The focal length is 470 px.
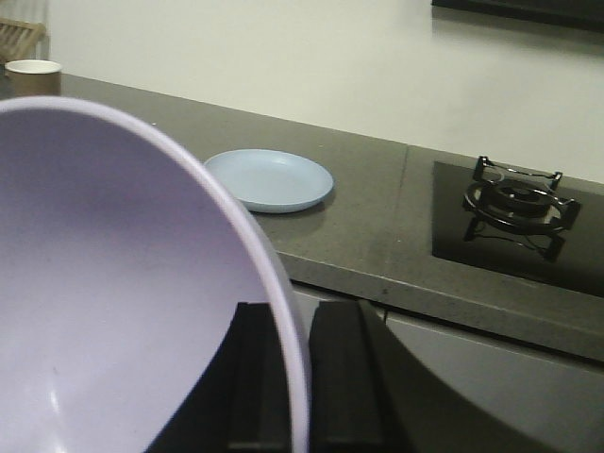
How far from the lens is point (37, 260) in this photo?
0.497 feet

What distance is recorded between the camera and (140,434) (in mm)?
150

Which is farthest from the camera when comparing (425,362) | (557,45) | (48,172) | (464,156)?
(464,156)

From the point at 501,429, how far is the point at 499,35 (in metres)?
1.083

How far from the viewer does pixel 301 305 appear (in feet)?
1.990

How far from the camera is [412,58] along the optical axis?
1.056m

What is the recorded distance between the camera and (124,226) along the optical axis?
146 millimetres

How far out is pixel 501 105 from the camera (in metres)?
1.044

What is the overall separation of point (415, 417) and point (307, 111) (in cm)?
113.5

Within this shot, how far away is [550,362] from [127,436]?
607 mm

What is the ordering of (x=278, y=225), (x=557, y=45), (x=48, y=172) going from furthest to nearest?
1. (x=557, y=45)
2. (x=278, y=225)
3. (x=48, y=172)

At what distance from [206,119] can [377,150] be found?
1.339 ft

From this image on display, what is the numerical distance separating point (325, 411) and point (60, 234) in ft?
0.365

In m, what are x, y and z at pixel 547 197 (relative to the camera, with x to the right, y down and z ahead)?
(0.428, -0.023, 0.820)

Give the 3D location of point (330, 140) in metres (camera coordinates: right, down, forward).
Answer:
(0.068, -0.164, 1.083)

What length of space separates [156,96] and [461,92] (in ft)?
2.473

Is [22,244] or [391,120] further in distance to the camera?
[391,120]

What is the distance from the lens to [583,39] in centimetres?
95.6

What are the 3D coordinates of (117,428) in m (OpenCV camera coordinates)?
(-0.059, 0.071, 0.153)

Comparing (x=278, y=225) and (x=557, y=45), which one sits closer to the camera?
(x=278, y=225)

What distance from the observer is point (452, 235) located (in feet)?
2.432

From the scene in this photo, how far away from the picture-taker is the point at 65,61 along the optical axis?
129.1 cm
